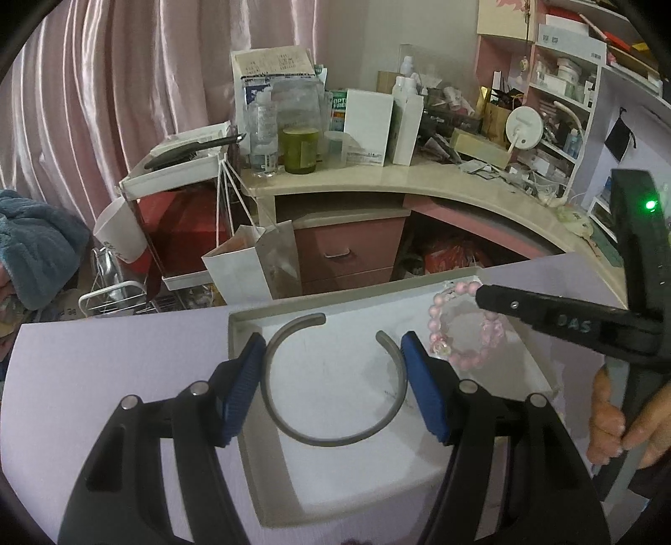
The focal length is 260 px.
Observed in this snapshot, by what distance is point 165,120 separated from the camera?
55.7 cm

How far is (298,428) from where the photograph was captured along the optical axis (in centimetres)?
17.8

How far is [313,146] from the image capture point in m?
0.491

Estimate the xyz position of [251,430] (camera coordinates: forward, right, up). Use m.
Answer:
(0.167, -0.064, -0.122)

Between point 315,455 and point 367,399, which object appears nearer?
point 315,455

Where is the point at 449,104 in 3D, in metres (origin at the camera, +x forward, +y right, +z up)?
(0.703, 0.409, 0.602)

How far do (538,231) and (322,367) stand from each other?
612 millimetres

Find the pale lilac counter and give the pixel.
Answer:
[105,365]

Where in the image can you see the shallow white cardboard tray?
[243, 336]

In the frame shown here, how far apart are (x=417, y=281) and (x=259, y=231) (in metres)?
0.351

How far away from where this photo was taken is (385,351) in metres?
0.233

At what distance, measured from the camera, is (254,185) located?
1.533 feet

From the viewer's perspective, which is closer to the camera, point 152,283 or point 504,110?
point 152,283

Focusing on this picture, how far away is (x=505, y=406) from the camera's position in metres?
0.064

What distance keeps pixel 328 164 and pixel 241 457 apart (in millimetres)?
581

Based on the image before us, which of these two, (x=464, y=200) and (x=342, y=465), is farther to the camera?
(x=464, y=200)

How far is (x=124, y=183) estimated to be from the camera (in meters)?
0.329

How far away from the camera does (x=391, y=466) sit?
156 mm

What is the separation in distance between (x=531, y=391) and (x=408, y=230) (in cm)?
80.0

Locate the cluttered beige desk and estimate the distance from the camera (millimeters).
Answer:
(378, 180), 537 millimeters
